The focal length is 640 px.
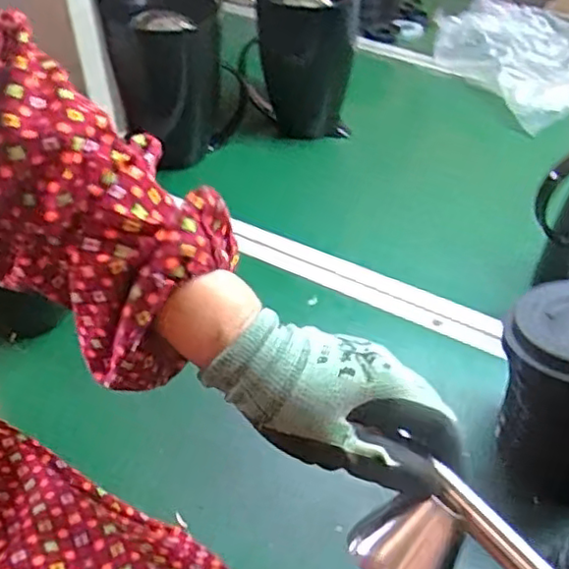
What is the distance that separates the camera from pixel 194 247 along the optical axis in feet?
1.108

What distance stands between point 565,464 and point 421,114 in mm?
729

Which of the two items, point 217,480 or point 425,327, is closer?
point 217,480

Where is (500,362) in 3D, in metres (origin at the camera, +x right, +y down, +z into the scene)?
(0.212, 0.076, 0.610)

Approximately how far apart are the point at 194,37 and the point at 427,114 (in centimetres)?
46.9

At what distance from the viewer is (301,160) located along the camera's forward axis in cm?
92.3

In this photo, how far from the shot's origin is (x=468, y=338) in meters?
0.629

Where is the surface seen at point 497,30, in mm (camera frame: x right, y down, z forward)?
(334, -395, 1000)

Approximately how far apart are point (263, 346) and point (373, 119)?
2.804 feet

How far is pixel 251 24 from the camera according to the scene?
118.5 cm

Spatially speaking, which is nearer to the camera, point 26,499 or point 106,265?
point 106,265

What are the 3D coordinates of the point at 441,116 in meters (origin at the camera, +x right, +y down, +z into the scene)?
(0.259, -0.275, 1.049)

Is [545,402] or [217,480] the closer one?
[545,402]

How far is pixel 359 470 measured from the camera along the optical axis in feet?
1.102

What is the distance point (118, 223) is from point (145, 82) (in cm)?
50.1

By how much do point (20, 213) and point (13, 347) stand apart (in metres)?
0.302

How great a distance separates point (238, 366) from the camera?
0.338 metres

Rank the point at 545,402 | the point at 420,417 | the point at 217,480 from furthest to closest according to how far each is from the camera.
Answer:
the point at 217,480 → the point at 545,402 → the point at 420,417

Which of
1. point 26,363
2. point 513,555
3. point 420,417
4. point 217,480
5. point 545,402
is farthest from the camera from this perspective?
point 26,363

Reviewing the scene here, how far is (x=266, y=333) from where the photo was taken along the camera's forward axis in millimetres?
349

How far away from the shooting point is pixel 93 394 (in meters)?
0.592

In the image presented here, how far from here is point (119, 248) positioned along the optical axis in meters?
0.341

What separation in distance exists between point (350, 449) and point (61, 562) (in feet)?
0.536
